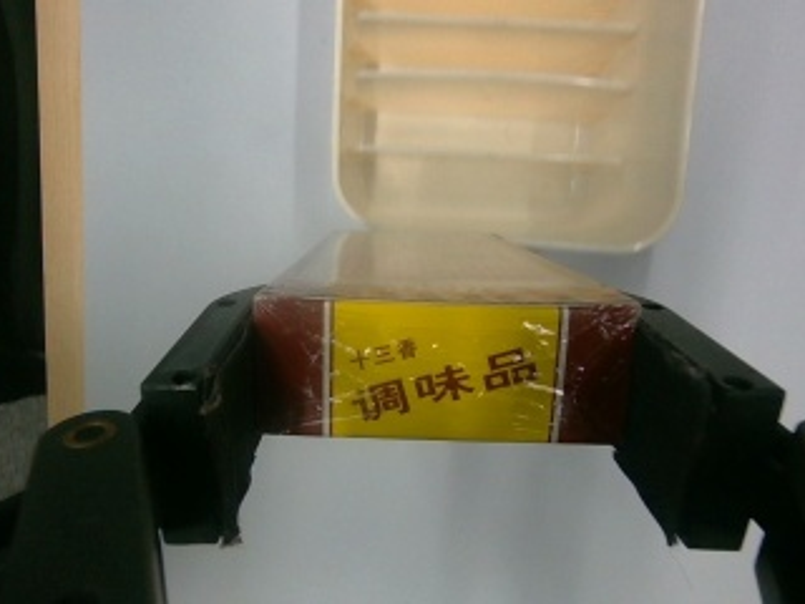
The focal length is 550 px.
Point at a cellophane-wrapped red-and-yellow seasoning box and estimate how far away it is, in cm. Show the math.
Location: (438, 335)
Edges: (256, 331), (629, 341)
Size in pixels = √((629 - 256)² + (341 - 331)²) = 373 px
True size ≈ 5.4 cm
Distance from the camera = focal length × true size / size in pixels = 550 × 5.4 / 373 = 8.0 cm
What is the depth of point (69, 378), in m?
0.328
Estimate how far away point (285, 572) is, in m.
0.346
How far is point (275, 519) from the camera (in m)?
0.340
